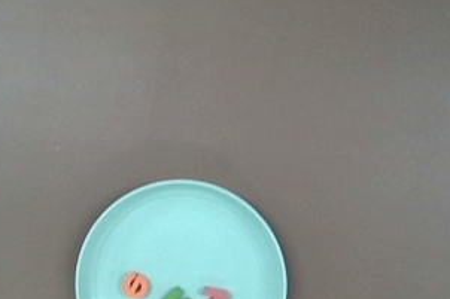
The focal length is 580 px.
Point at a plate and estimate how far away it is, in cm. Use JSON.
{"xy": [189, 235], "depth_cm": 55.6}
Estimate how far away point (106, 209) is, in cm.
56.5
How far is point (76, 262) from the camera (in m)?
0.542
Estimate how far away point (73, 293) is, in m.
0.571
